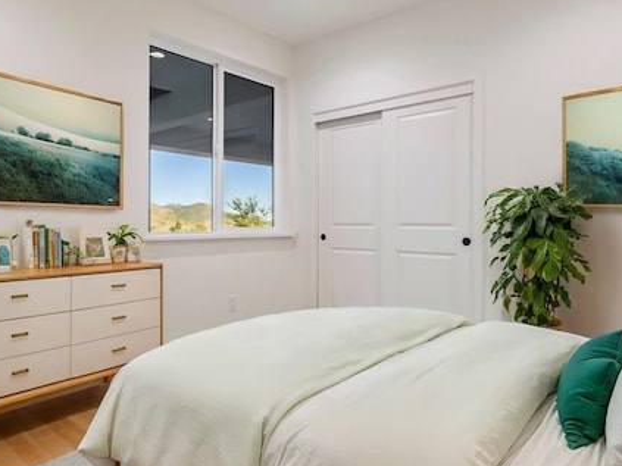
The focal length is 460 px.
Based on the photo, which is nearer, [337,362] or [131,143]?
[337,362]

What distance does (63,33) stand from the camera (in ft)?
9.27

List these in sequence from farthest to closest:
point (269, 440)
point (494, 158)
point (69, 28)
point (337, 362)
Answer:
point (494, 158)
point (69, 28)
point (337, 362)
point (269, 440)

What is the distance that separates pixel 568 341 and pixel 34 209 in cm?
285

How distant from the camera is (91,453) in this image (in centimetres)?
159

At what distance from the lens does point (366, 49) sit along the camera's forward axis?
402 cm

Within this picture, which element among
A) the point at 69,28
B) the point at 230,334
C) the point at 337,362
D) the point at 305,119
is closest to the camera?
the point at 337,362

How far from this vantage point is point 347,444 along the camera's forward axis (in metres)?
1.08

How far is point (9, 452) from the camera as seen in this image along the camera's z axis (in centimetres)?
209

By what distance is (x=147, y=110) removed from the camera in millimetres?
3307

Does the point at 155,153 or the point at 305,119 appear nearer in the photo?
the point at 155,153

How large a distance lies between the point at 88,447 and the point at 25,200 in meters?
1.66

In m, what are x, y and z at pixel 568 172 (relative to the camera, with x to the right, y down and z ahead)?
(1.66, -0.39, 3.07)

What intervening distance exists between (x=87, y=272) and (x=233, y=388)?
1.54 meters

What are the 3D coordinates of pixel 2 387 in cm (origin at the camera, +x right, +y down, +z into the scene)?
(-150, 75, 215)

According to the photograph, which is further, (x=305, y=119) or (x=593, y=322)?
(x=305, y=119)

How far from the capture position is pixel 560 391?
1.33m

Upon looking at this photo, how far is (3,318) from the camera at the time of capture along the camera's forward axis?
2144 mm

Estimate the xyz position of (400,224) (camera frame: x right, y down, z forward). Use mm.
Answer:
(744, -75, 3897)

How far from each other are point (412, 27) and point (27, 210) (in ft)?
10.3

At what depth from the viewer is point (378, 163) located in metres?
4.06

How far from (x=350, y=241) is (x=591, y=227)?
6.15 ft

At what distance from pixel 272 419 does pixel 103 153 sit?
2438 mm
